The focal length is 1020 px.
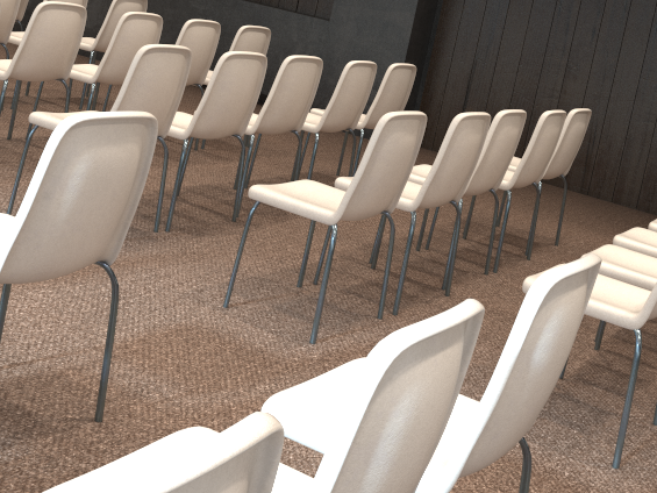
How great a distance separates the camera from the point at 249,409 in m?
3.29

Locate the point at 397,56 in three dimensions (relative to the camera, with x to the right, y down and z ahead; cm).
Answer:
(59, -166, 888)

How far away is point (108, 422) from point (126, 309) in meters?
0.90

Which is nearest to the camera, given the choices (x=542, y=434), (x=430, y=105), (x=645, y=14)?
(x=542, y=434)

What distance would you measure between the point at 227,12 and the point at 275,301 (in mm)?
6064

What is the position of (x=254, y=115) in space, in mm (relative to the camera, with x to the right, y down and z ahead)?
(-430, -746, 5890)

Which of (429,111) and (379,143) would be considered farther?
(429,111)

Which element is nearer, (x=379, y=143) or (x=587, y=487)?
(x=587, y=487)

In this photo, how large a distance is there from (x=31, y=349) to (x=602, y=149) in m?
6.07

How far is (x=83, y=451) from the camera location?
287cm

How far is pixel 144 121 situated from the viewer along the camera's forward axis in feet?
8.82

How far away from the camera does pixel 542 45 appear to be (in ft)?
28.2

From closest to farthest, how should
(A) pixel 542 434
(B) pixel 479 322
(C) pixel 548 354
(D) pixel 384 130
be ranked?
(B) pixel 479 322, (C) pixel 548 354, (A) pixel 542 434, (D) pixel 384 130

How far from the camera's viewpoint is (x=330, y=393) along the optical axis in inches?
91.1

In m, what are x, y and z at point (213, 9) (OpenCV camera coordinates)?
(-1.14, -2.29, 9.88)

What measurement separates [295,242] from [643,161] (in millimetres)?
4147

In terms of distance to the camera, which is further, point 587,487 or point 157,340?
point 157,340

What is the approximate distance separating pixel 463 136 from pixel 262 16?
5652 mm

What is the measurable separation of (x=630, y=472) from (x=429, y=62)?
625 centimetres

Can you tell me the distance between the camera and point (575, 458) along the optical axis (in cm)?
339

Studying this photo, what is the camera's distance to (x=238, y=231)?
5.24 m

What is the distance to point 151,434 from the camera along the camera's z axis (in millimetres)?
3026

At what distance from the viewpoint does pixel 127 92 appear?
442 cm
